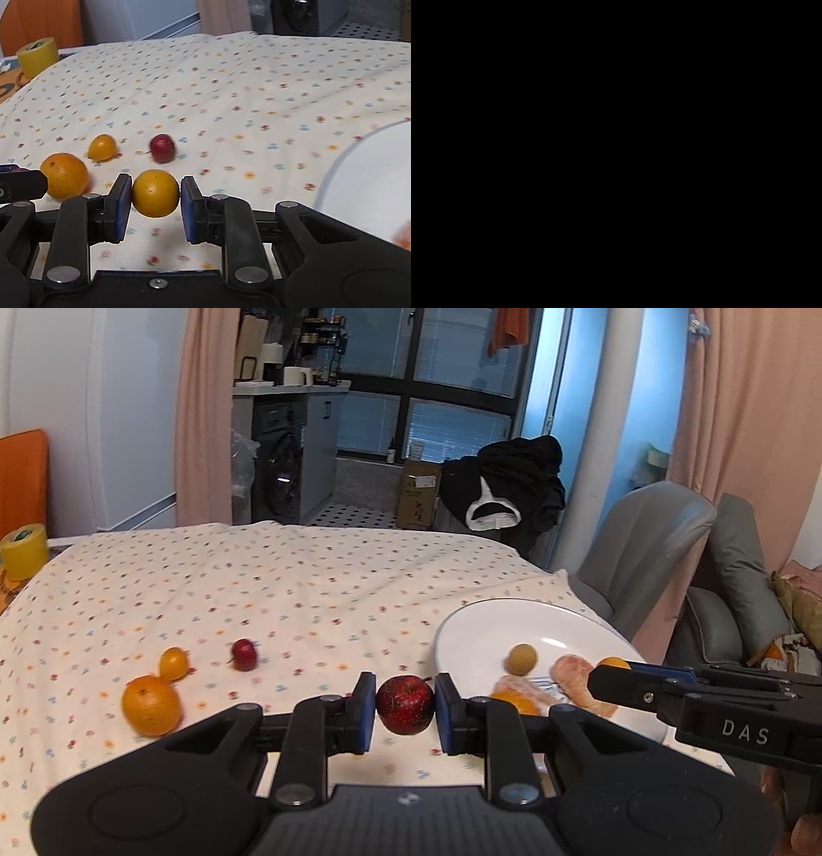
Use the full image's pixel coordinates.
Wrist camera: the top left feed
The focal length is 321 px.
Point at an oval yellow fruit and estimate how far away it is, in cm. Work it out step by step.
Pixel: (103, 146)
Edge pixels: (88, 148), (118, 148)
Span in pixels = 118 - 88 = 30 px
Physical span ≈ 2.9 cm
Distance = focal length * physical span / span in pixels = 321 * 2.9 / 30 = 31.0 cm
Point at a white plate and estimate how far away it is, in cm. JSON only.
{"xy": [376, 157], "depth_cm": 17.9}
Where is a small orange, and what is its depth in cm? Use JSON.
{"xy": [155, 193], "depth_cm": 12.9}
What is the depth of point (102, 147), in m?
0.295
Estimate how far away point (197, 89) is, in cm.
38.2
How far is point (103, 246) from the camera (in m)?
0.213
